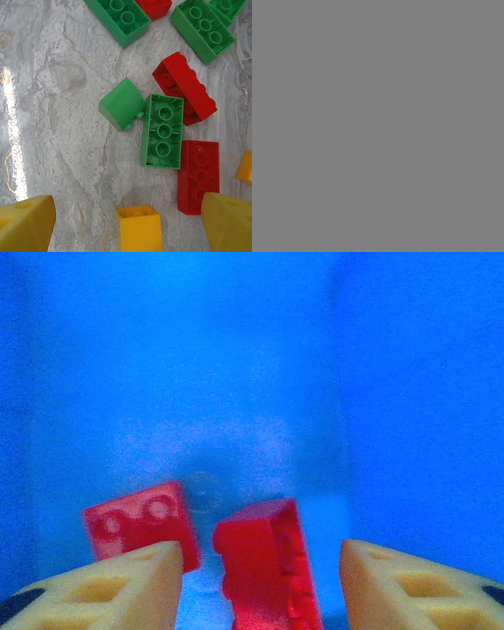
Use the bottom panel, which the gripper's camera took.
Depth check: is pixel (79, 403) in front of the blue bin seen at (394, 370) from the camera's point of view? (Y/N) N
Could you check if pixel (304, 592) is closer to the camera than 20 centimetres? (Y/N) Y
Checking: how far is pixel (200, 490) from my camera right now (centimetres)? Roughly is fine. 12 centimetres
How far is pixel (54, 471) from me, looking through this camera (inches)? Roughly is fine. 5 inches
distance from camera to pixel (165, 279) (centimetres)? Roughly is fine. 13 centimetres
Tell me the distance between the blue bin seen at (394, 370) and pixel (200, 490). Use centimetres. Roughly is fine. 8 centimetres
